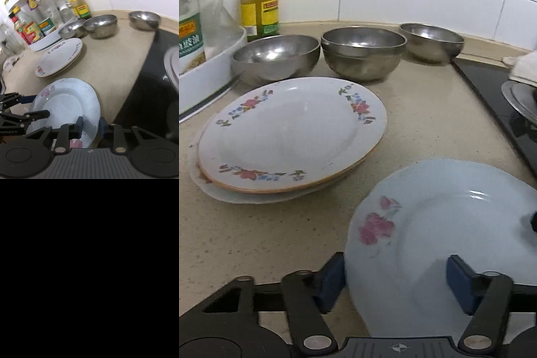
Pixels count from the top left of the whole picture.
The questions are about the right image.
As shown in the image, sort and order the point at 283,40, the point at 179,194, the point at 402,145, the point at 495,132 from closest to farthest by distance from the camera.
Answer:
1. the point at 179,194
2. the point at 402,145
3. the point at 495,132
4. the point at 283,40

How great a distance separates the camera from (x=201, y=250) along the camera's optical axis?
17.0 centimetres

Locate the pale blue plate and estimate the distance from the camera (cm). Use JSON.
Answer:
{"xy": [457, 230], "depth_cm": 16.6}

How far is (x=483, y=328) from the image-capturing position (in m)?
0.058

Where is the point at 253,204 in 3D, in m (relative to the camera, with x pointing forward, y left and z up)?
(0.199, 0.082, -0.019)

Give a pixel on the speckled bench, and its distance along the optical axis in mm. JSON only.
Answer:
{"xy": [183, 237], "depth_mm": 175}

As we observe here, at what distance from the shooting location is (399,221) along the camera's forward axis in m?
0.167

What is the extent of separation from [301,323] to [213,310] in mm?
36

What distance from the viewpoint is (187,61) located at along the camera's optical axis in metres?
0.262

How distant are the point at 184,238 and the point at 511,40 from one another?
0.663 metres

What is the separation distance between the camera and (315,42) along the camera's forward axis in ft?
1.065

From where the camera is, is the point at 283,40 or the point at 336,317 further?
the point at 283,40

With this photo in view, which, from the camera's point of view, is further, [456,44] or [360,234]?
[456,44]

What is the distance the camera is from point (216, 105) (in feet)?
1.006

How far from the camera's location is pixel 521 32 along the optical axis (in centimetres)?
45.8

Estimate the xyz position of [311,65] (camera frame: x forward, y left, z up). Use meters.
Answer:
(0.312, 0.061, 0.141)

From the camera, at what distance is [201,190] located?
20.7cm

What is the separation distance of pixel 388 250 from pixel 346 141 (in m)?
0.106

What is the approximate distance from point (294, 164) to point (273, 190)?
0.123 feet
